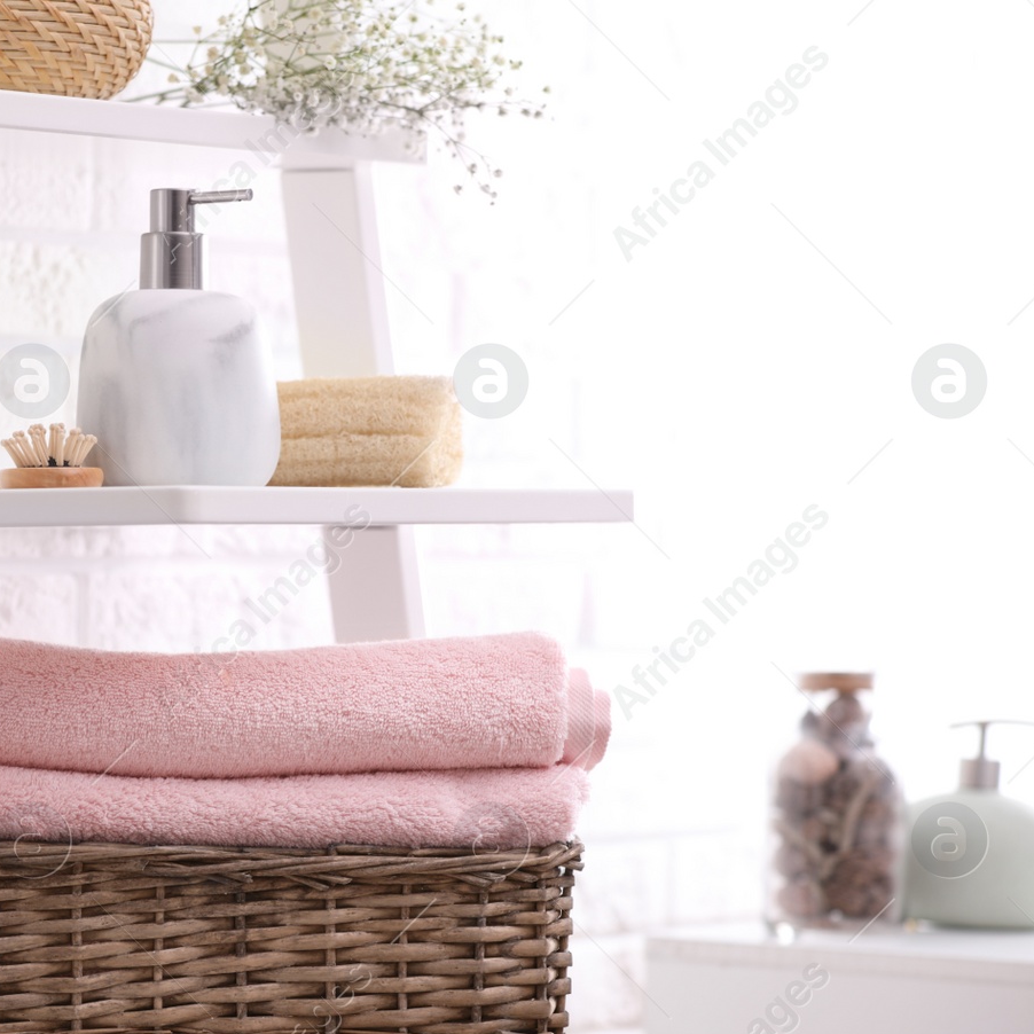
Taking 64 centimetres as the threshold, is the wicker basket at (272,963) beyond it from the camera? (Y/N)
Y
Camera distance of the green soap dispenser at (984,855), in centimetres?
I'd estimate 202.2 centimetres.
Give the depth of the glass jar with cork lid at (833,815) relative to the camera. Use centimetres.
204.0 centimetres or so.
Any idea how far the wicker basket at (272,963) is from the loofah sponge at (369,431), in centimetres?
Roughly 31.6 centimetres in a straight line.
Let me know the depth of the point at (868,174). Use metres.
Approximately 2.320 metres.
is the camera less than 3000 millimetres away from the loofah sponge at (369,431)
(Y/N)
Y
